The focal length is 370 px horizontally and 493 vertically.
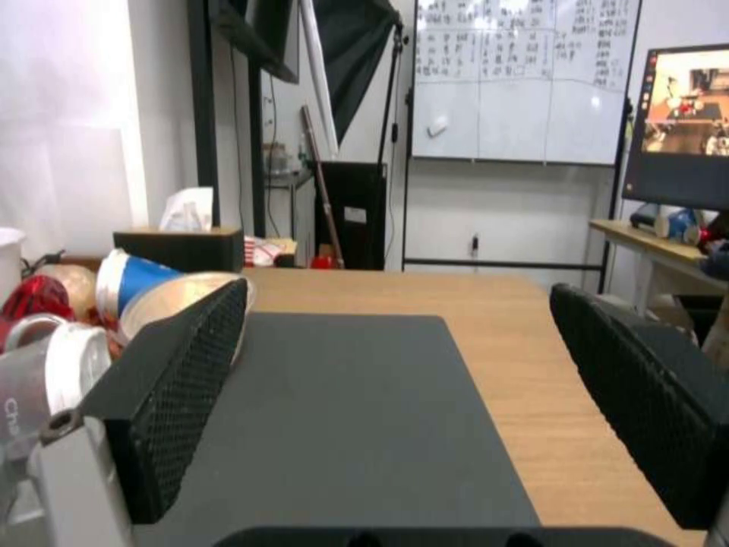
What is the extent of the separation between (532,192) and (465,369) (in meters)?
2.829

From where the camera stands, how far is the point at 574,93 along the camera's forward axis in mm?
2482

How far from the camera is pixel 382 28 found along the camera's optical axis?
4.554 feet

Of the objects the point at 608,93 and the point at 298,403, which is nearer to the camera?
the point at 298,403

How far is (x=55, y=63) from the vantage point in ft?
2.551

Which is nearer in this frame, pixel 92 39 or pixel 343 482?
pixel 343 482

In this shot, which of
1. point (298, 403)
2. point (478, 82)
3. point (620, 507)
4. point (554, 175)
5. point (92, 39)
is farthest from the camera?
point (554, 175)

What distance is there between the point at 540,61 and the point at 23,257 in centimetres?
272.4

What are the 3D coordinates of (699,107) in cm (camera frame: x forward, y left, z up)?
(107.4, -97.1, 37.0)

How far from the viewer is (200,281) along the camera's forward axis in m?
0.554

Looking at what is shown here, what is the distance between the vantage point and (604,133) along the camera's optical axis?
8.322ft

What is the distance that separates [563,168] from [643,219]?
5.543ft

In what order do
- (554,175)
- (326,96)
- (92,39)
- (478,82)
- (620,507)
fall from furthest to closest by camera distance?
(554,175) > (478,82) > (326,96) > (92,39) > (620,507)

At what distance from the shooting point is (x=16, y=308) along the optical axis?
17.43 inches

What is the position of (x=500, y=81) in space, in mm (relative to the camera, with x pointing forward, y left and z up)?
(2471, -896, 978)

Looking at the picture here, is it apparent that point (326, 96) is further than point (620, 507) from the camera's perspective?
Yes

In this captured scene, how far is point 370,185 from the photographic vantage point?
9.203 ft

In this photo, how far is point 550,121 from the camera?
2.520m

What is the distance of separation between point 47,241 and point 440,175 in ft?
8.392

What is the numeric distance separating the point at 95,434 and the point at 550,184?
333.1 centimetres

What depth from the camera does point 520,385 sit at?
468 mm

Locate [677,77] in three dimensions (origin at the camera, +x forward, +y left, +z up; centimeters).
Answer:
(109.9, -92.9, 44.6)

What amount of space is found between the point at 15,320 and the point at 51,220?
1.773 ft
